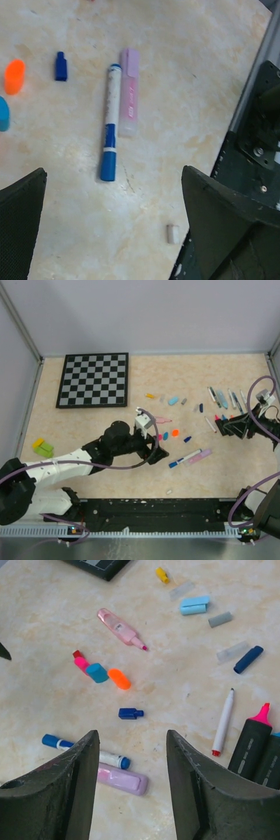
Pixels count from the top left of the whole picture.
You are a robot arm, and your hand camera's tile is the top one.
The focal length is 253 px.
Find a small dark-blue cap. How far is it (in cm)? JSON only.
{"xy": [61, 66], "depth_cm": 28.5}
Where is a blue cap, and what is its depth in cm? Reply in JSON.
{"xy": [108, 166], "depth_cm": 26.9}
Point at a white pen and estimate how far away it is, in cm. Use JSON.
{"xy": [111, 111], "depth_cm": 29.0}
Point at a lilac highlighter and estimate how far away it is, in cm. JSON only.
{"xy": [129, 93], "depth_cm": 30.6}
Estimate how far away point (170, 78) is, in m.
0.357
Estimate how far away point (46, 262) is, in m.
0.234
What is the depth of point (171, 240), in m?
0.282
